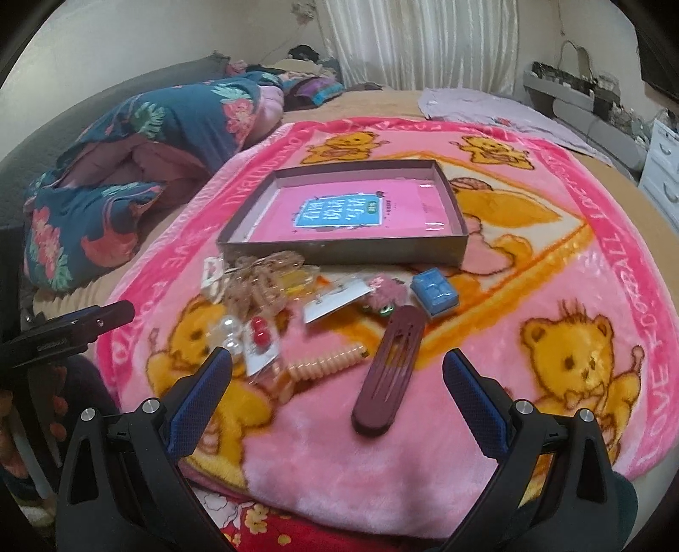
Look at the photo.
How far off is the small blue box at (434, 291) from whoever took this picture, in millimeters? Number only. 221
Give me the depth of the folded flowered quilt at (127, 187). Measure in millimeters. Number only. 453
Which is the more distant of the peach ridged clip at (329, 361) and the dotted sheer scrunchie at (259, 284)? dotted sheer scrunchie
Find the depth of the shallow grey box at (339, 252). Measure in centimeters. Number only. 28
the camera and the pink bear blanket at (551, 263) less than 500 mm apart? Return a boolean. true
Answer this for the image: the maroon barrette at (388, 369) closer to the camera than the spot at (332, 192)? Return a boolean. true
